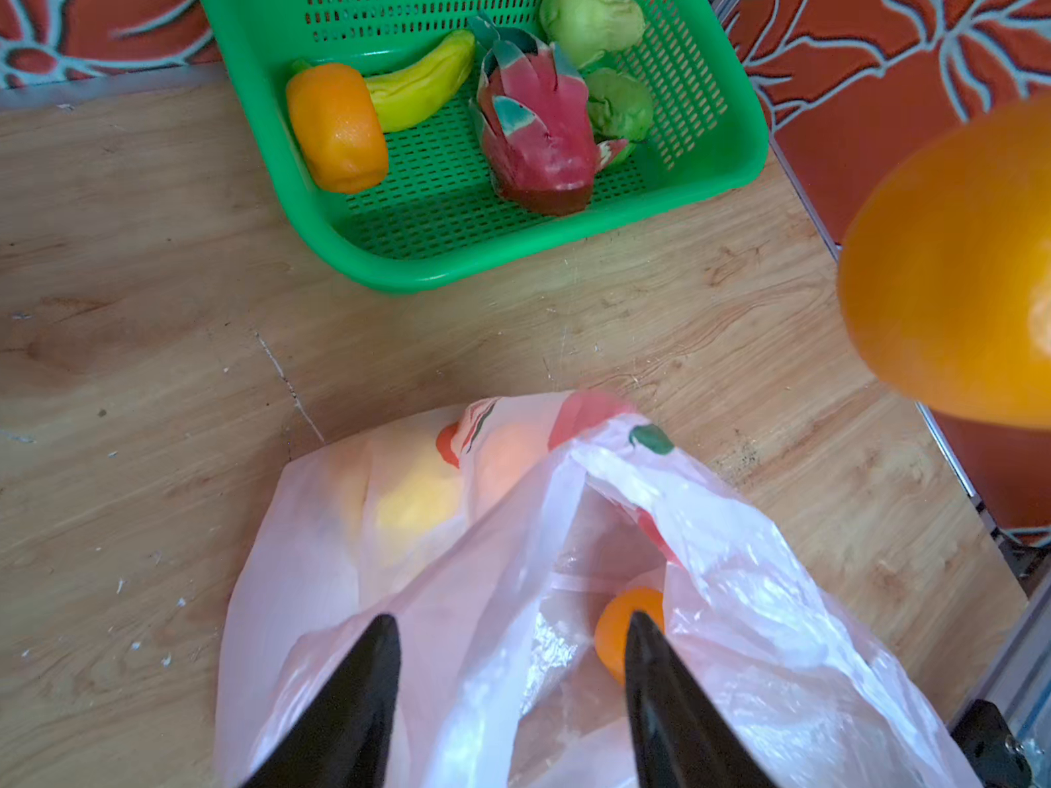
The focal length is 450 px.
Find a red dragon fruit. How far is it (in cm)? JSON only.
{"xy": [545, 155], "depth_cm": 32.3}
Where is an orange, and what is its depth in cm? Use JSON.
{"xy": [333, 117], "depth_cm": 27.5}
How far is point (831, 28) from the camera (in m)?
0.50
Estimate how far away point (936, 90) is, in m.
0.45
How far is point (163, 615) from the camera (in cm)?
25.3
